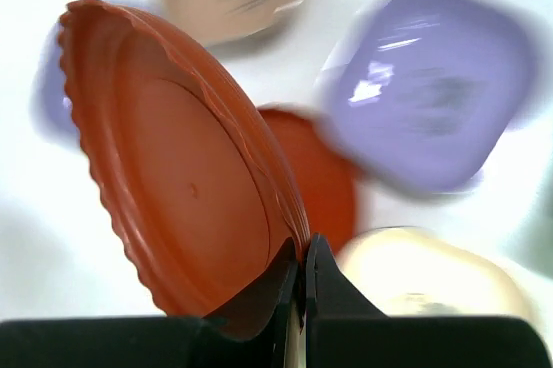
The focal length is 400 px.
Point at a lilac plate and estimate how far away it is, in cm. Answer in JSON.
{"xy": [436, 78], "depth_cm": 31.4}
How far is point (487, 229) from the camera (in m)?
0.294
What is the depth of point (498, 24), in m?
0.288
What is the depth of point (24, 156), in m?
0.441
